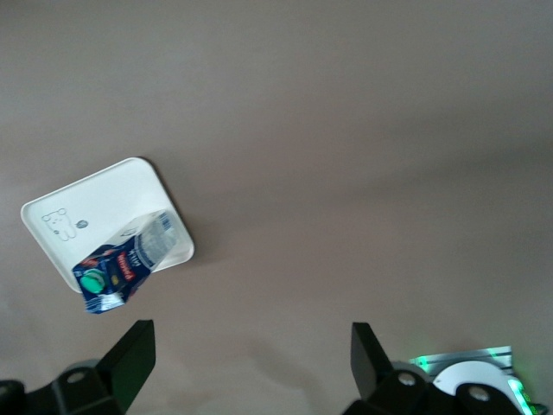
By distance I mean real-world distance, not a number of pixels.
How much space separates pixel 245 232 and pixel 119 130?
28.6 centimetres

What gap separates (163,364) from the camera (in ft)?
2.573

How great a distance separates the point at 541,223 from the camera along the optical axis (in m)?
0.564

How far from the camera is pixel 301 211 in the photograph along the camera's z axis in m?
0.603

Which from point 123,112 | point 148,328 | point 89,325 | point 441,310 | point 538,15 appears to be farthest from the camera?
point 89,325

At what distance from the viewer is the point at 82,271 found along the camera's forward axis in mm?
466

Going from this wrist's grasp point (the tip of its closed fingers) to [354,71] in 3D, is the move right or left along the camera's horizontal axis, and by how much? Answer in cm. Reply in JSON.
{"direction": "right", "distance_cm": 12.7}

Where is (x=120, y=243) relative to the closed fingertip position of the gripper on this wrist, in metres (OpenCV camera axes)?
(-0.236, -0.006, 0.356)

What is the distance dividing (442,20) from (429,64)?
0.059 meters

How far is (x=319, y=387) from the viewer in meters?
0.759

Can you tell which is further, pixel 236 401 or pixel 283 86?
pixel 236 401

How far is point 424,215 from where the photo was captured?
1.906 feet

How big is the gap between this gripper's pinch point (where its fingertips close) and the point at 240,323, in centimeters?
58.4

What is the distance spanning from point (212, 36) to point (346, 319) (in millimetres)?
571

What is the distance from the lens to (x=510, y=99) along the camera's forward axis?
500mm

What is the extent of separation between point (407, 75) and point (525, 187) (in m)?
0.272

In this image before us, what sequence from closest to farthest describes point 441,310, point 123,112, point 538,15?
point 538,15 → point 123,112 → point 441,310

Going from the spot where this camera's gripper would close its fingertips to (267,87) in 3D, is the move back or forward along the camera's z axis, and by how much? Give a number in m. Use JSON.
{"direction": "forward", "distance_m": 0.367}

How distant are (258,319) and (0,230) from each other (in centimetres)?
57.0

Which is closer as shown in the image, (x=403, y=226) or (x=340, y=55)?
(x=340, y=55)

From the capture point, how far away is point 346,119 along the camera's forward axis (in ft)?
1.759

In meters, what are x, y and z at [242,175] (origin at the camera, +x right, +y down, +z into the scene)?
(-0.064, -0.058, 0.590)

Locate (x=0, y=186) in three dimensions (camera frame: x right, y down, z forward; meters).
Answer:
(-0.547, -0.044, 0.651)

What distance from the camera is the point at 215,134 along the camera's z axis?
567 mm

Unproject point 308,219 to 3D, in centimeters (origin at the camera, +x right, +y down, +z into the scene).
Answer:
(5.5, 1.9, 60.7)

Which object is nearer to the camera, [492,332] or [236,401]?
[492,332]

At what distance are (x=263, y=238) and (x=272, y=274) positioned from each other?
0.265 feet
